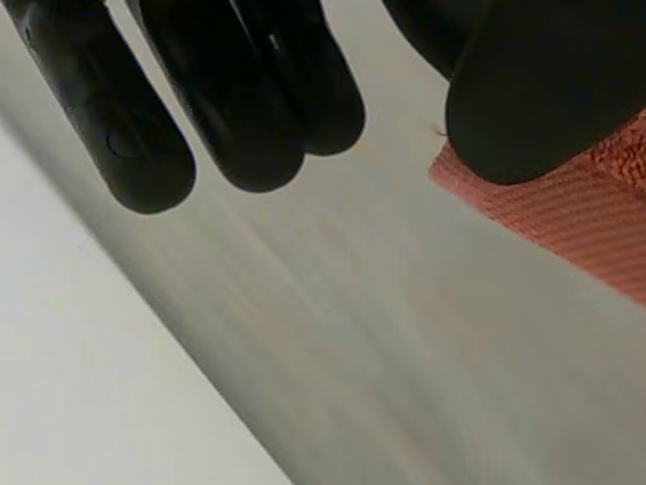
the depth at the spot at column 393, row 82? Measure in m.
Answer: Around 0.546 m.
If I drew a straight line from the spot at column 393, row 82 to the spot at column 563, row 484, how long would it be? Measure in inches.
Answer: Close to 12.7 in.
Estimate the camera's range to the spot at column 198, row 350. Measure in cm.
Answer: Its depth is about 57.4 cm.
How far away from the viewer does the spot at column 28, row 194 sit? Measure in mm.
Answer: It's about 585 mm away.
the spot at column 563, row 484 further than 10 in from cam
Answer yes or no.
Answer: yes
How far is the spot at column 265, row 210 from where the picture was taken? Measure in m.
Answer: Its depth is about 0.565 m.
